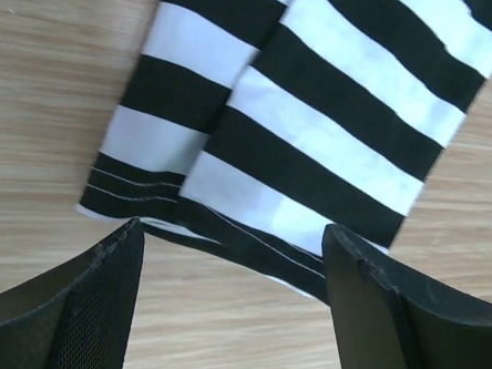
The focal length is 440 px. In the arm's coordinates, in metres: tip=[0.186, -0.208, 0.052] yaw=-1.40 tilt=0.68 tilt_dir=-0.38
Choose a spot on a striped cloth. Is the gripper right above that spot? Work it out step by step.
Striped cloth: pixel (323, 48)
Where the gripper would land: (200, 195)
Offset right in the picture: about 0.053 m
Offset up in the picture: about 0.060 m
Picture right, in the arm's axes = (cos(yaw), sin(yaw)) = (cos(-1.40), sin(-1.40)) = (0.170, -0.985)
Picture up, in the arm's axes = (-sin(yaw), cos(yaw)) = (0.985, 0.170)
Move = offset right * picture right + offset up * picture up = 0.053 * (0.170, -0.985) + 0.060 * (0.985, 0.170) = (0.068, -0.042) m
New position = tip + move = (0.186, -0.208) + (0.068, -0.042) = (0.254, -0.250) m
Length of the move = sqrt(0.068^2 + (-0.042)^2) = 0.080 m
Lined up (within 0.02 m)? 0.080 >= 0.02, so no
